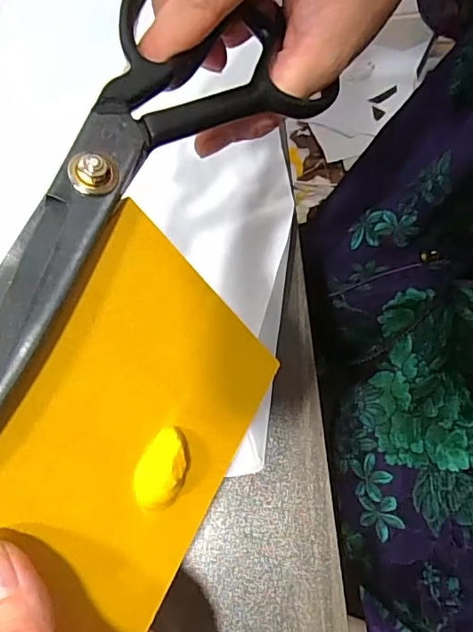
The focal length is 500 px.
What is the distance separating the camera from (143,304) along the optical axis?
0.177 meters

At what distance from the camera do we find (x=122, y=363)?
0.170m

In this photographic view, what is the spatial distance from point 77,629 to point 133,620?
0.070 ft

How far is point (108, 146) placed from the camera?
0.171 metres

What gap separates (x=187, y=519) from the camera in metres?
0.184

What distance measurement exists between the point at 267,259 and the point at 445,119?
147 mm

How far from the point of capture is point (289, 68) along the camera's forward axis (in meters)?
0.208

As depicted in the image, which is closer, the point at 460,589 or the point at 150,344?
the point at 150,344

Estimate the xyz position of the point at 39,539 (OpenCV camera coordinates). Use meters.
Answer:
(-0.062, 0.070, 0.146)

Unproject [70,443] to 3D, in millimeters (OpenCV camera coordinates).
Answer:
(-54, 42, 155)

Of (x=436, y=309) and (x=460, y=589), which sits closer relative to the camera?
(x=460, y=589)

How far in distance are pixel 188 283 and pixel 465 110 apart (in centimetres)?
22.9

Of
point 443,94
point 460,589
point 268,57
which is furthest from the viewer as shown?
point 443,94

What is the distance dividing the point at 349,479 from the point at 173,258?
0.871ft

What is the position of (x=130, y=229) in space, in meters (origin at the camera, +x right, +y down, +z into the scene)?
(-0.037, -0.029, 0.174)

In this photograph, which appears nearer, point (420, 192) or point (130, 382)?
point (130, 382)

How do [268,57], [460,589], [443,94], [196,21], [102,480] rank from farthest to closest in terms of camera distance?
1. [443,94]
2. [460,589]
3. [268,57]
4. [196,21]
5. [102,480]

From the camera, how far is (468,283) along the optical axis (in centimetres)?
27.4

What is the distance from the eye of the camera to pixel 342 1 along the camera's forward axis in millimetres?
199

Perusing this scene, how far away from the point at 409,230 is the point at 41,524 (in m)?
0.268

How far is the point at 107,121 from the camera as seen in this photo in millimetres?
173

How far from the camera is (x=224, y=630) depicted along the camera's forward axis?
0.252 metres

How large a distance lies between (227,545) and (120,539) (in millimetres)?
122
